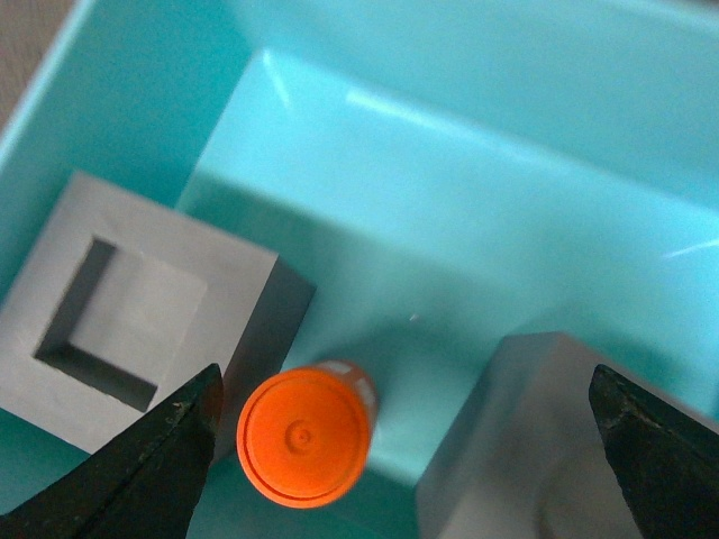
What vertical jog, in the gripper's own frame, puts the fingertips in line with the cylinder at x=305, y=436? Down 5.1 cm
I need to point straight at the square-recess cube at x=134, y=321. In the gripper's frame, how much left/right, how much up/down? Left 9.7 cm / down 3.4 cm
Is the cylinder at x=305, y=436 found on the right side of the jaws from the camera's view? No
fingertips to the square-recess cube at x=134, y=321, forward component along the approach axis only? 6.6 cm
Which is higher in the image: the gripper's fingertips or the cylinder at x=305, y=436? The gripper's fingertips
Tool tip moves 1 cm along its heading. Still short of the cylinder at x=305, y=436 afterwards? Yes
